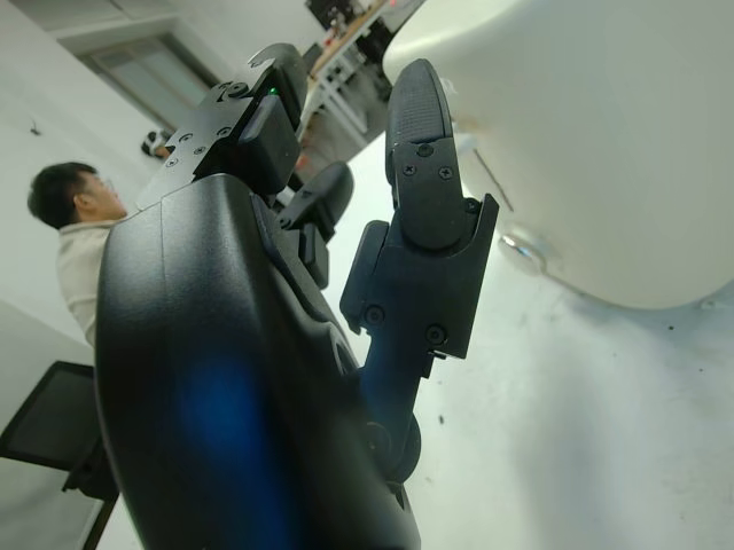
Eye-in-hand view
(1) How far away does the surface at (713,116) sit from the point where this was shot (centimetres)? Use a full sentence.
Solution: The surface at (713,116) is at a depth of 9.5 centimetres.
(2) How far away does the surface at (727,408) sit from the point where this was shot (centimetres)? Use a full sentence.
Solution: The surface at (727,408) is at a depth of 12.5 centimetres.
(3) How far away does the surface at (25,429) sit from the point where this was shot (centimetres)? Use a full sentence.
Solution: The surface at (25,429) is at a depth of 104.7 centimetres.
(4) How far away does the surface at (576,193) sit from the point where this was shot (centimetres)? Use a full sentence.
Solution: The surface at (576,193) is at a depth of 13.4 centimetres.
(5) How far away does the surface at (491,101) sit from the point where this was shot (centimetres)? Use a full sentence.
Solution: The surface at (491,101) is at a depth of 12.6 centimetres.
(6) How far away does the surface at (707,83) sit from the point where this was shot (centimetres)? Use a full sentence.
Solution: The surface at (707,83) is at a depth of 9.0 centimetres.
